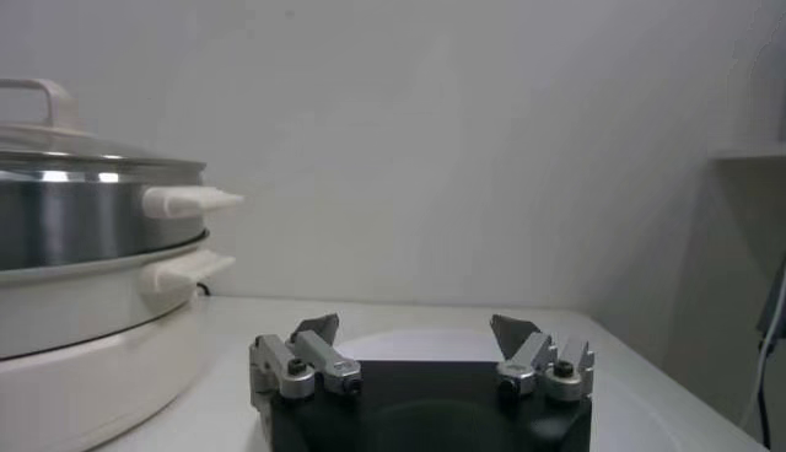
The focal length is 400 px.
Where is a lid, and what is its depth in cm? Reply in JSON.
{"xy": [53, 141], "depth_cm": 28.1}
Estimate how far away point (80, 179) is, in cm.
26.4
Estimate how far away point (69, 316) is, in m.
0.269
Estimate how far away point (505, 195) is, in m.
0.661
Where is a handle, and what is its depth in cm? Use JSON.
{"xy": [167, 202], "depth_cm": 29.9}
